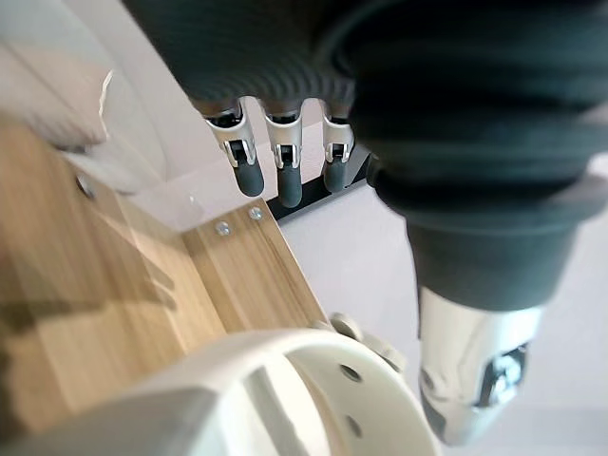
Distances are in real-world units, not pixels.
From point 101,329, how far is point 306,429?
103 millimetres

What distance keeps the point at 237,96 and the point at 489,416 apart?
0.118 m

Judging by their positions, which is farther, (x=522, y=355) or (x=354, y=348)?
(x=354, y=348)

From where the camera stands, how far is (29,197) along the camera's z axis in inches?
2.71

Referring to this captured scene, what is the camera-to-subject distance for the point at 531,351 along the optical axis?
0.860ft

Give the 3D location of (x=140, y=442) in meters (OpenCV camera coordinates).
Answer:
(-0.041, 0.050, 0.069)

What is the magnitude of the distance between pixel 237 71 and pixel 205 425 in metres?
0.084

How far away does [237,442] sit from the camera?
0.357 feet

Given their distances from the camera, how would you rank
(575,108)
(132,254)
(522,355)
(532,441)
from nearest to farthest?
1. (575,108)
2. (522,355)
3. (132,254)
4. (532,441)

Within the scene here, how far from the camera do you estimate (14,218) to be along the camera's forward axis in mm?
62

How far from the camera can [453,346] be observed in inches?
2.52

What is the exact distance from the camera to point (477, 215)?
46 mm

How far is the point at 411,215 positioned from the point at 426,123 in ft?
0.054

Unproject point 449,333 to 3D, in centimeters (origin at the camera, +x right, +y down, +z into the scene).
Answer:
(3.0, 2.2, 6.3)

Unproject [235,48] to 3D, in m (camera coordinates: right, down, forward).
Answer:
(-0.017, -0.040, 0.062)

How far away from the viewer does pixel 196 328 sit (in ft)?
0.419

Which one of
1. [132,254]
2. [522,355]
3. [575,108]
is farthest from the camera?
[132,254]

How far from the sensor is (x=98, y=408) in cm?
6.2

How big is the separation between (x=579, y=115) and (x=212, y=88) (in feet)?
0.257

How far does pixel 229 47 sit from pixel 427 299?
0.232 feet

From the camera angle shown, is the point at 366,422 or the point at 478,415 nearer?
the point at 478,415

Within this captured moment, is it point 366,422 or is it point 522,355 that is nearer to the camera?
point 522,355

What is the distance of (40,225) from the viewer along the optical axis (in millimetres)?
68
